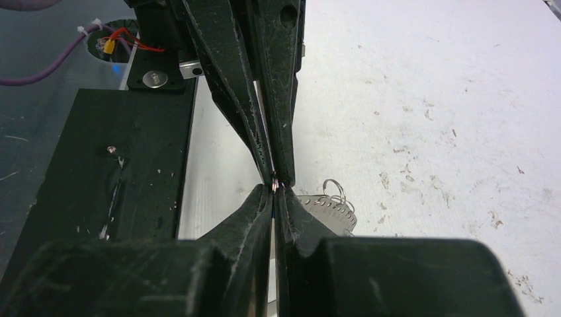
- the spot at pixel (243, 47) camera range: 12.5 cm
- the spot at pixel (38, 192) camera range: 27.8 cm
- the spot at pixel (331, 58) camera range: 43.7 cm
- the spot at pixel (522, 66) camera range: 48.9 cm
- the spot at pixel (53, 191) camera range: 28.0 cm
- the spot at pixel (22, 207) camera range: 27.0 cm
